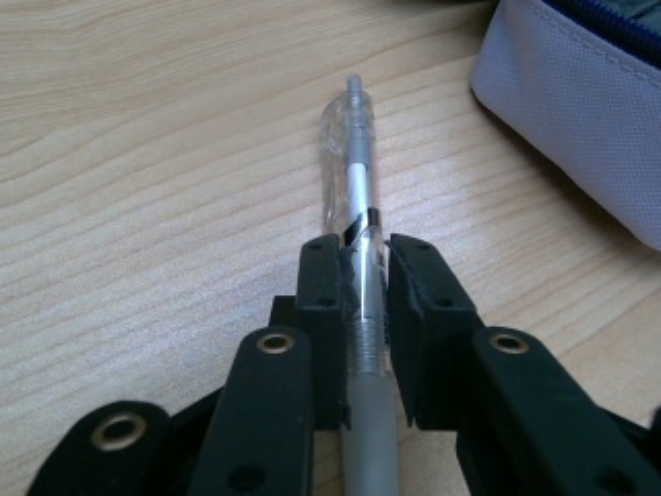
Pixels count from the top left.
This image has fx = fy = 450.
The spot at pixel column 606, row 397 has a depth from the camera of 0.109 metres.
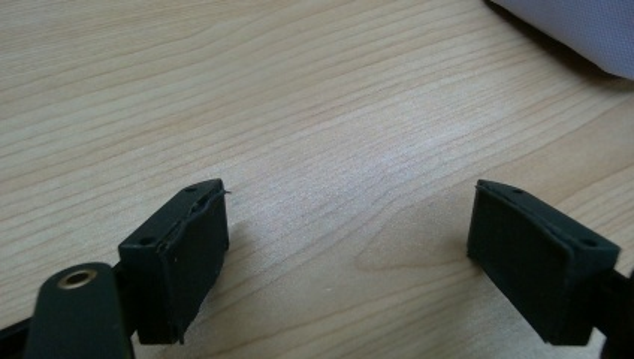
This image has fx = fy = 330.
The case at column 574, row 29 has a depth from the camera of 0.132 metres.
